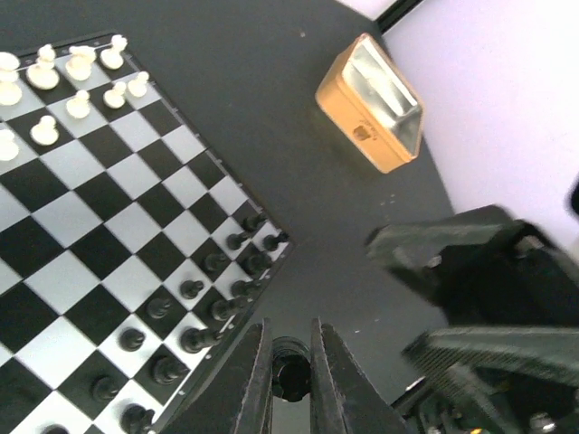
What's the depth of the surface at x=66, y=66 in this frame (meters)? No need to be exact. 0.28m
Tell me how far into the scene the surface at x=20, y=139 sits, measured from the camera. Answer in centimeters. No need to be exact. 25cm
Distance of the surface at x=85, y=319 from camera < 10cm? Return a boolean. false
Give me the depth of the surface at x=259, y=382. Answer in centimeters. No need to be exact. 6cm
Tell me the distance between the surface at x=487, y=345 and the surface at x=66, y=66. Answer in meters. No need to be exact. 0.34m
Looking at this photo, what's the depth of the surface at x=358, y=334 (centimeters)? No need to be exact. 43cm
